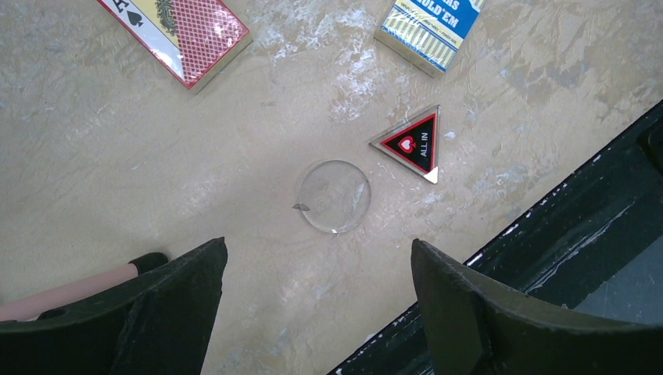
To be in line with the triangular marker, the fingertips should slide 7.1 centimeters to the right.
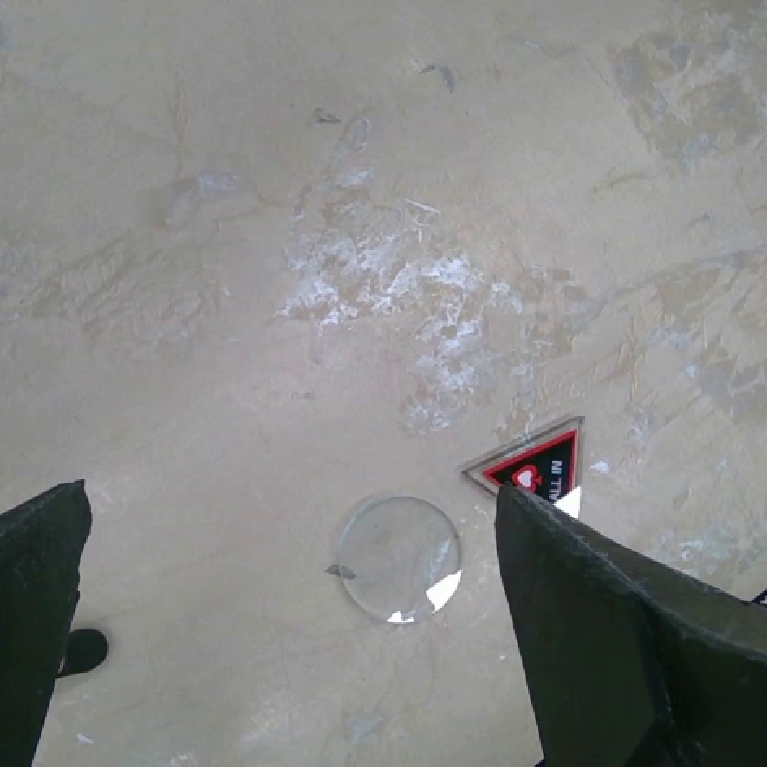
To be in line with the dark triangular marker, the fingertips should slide 11.6 centimeters to the right.
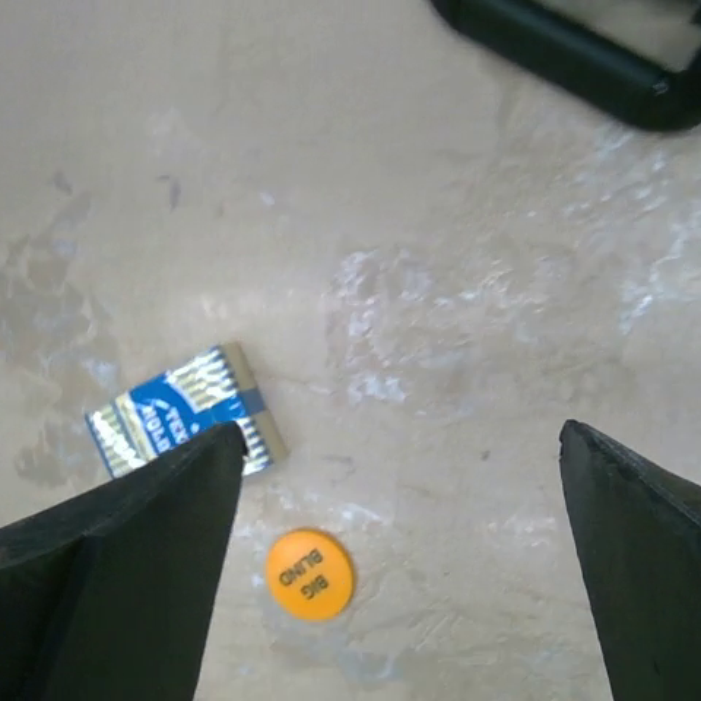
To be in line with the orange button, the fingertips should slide 4.5 centimeters to the left.
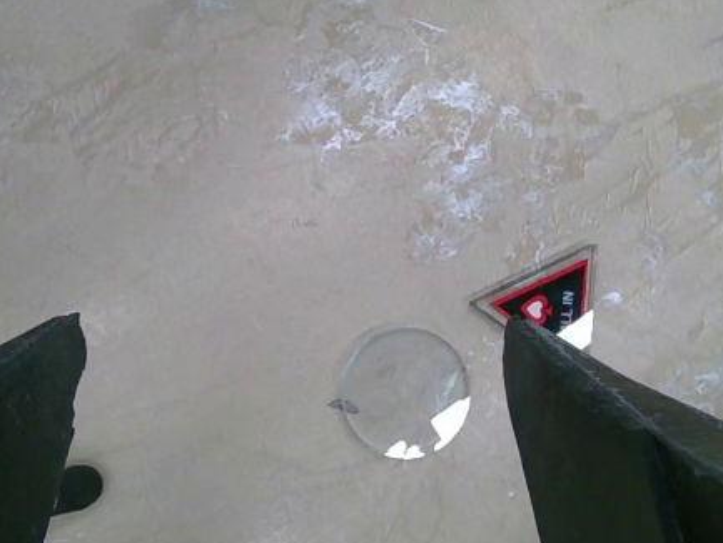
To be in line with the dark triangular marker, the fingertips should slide 11.5 centimeters to the right.
